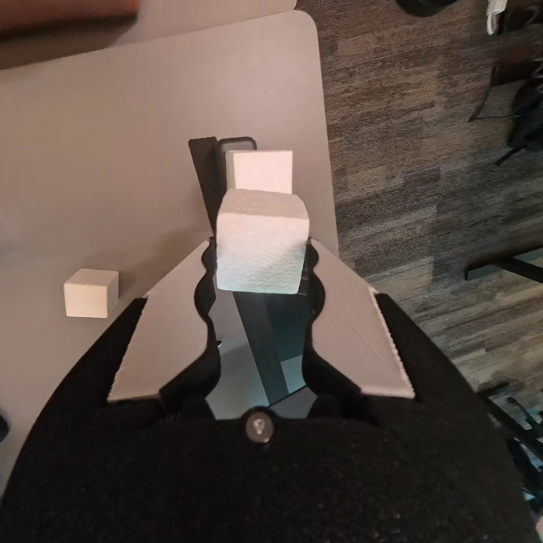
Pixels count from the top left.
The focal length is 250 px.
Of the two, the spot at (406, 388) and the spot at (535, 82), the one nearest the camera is the spot at (406, 388).
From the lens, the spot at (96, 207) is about 32.4 cm away.
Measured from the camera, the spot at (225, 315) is 44.0 cm away.
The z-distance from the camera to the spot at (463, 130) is 123.6 cm.
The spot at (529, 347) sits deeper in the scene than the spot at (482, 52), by 101.6 cm.
